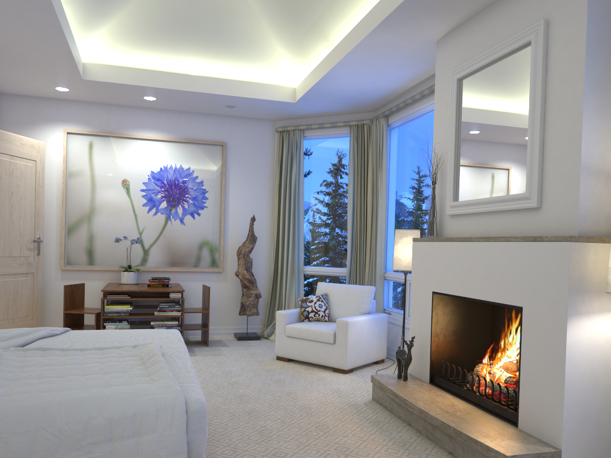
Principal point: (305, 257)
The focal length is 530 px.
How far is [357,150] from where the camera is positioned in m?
5.64

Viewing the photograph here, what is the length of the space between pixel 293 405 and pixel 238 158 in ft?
11.1

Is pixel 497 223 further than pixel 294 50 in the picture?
No

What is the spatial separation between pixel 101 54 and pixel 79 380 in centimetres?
389

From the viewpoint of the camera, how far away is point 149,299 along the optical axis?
4916 mm

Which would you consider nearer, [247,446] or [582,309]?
[582,309]

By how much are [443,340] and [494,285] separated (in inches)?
30.4

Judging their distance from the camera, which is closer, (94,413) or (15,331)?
(94,413)

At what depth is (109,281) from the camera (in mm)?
5668

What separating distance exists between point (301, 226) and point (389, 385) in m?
2.89

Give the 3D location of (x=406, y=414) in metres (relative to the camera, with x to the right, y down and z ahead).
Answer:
(0.61, 0.95, 3.19)

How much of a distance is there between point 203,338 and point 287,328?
128 centimetres

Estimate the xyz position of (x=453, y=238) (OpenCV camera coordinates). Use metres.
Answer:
(0.91, -0.12, 3.24)

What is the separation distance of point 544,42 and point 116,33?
11.9 feet

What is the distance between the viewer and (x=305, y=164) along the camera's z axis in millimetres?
6056

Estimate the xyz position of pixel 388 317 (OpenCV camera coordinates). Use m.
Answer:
(0.81, 0.59, 5.17)

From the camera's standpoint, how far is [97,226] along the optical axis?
5.61 m

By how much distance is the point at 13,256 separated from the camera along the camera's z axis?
4.96 meters

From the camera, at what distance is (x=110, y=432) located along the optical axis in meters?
1.72

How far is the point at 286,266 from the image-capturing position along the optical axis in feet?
19.6

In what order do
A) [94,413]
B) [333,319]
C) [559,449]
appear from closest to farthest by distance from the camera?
1. [94,413]
2. [559,449]
3. [333,319]

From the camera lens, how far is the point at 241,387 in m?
3.89

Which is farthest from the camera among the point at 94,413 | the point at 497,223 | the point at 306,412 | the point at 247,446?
the point at 306,412
